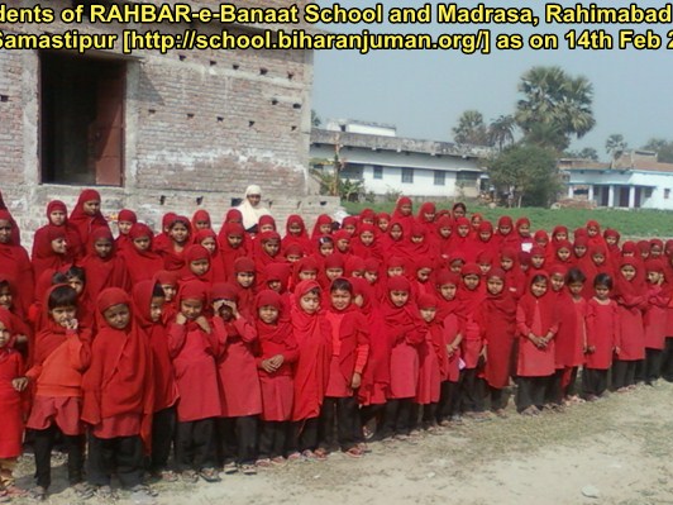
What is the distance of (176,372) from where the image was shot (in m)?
4.17

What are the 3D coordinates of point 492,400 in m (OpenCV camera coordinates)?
(1.33, 1.26, 5.98)

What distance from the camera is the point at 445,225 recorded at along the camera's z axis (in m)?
7.87

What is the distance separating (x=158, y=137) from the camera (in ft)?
38.6

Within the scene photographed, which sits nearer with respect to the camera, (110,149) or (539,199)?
(110,149)

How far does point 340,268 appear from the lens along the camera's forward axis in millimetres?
5493

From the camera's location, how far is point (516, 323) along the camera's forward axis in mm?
5820

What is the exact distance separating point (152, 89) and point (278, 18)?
8.86ft

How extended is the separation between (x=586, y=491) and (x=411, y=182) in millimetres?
30375

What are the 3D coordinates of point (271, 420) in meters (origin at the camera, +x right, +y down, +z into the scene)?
(-0.41, 1.07, 4.52)

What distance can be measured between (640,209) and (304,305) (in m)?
41.1

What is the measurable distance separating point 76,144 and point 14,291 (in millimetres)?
11301

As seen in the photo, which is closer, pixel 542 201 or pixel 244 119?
pixel 244 119

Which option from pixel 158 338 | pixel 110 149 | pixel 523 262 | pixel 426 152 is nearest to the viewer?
pixel 158 338

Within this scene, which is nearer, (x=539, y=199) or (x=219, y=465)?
(x=219, y=465)

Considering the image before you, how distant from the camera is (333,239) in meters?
6.87

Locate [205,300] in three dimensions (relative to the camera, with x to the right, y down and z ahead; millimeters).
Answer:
(-790, 290, 4295)

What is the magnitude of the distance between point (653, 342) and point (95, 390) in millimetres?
5188

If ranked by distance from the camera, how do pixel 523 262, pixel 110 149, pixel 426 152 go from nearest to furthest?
1. pixel 523 262
2. pixel 110 149
3. pixel 426 152

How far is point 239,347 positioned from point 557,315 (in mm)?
2823

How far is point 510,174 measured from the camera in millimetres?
33832

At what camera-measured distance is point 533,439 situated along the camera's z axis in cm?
525

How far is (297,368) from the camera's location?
15.2ft
